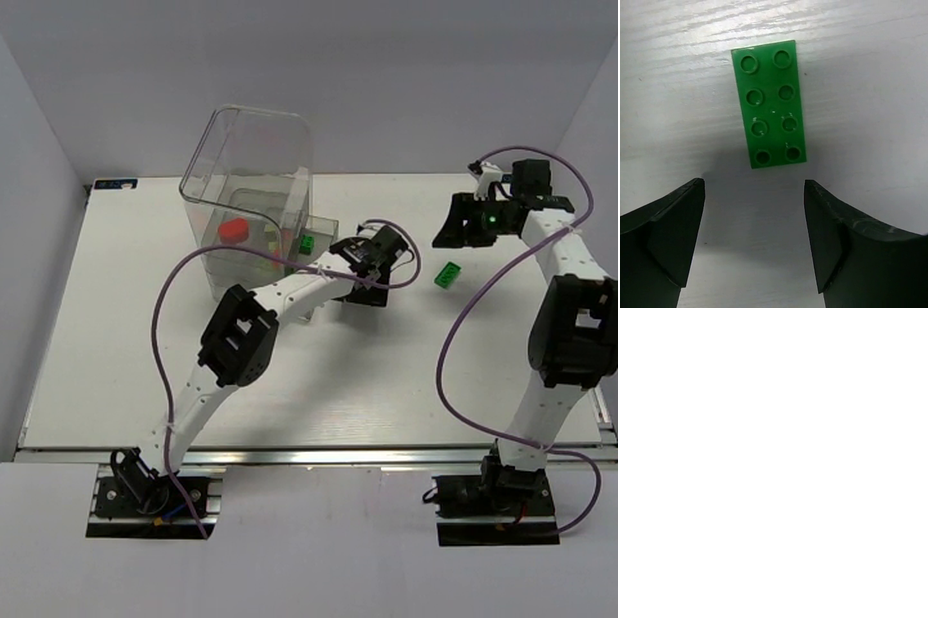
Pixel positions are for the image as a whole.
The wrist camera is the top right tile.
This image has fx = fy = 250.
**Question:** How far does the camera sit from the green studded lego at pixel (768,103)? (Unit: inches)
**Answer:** The green studded lego at pixel (768,103) sits about 5.2 inches away.

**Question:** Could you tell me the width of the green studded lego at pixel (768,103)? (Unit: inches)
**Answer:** Looks like 1.3 inches.

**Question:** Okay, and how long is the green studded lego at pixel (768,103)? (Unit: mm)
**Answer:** Probably 63 millimetres.

